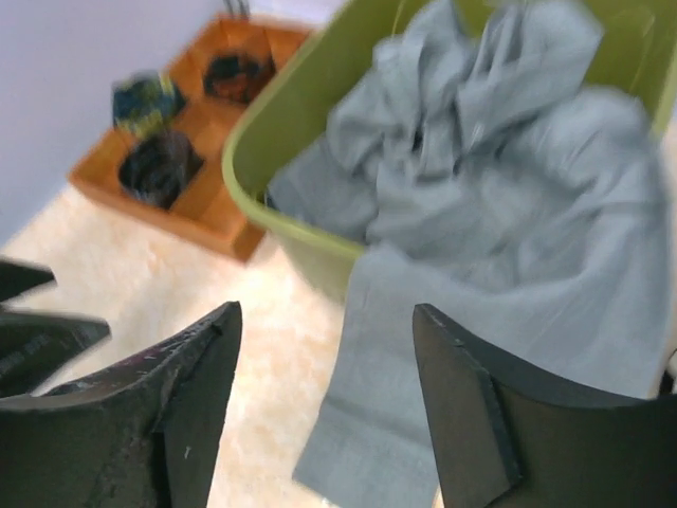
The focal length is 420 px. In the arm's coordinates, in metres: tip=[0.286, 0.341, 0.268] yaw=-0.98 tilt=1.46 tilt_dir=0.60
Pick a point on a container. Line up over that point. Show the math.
Container: at (633, 60)
Going straight down, the gripper lands at: (374, 437)
Error right in the picture: about 0.263 m
Error up in the picture: about 0.294 m
Picture right, in the arm's axes = (cos(yaw), sin(yaw)) = (cos(-0.98), sin(-0.98)) = (0.557, -0.830)
Picture up, in the arm's axes = (-sin(yaw), cos(yaw)) = (0.830, 0.557)
Move = error right * picture right + error up * picture up = 0.263 * (0.557, -0.830) + 0.294 * (0.830, 0.557) = (0.391, -0.055) m
Goal = tip + move = (0.286, 0.341) + (0.391, -0.055) = (0.677, 0.286) m
Length of the move = sqrt(0.391^2 + (-0.055)^2) = 0.395 m
Lined up already (within 0.02 m)? 0.395 >= 0.02, so no
